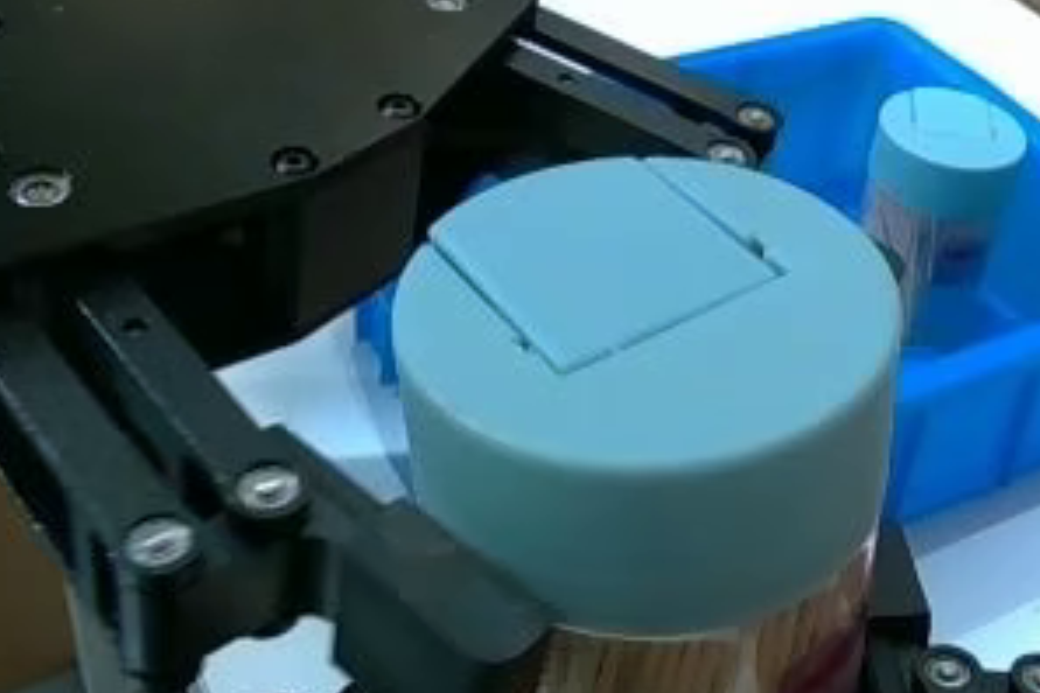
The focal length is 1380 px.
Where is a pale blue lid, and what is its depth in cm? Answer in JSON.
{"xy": [642, 344], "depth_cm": 12.0}
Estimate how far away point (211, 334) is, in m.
0.15
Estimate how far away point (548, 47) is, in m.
0.19
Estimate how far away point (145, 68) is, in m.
0.15
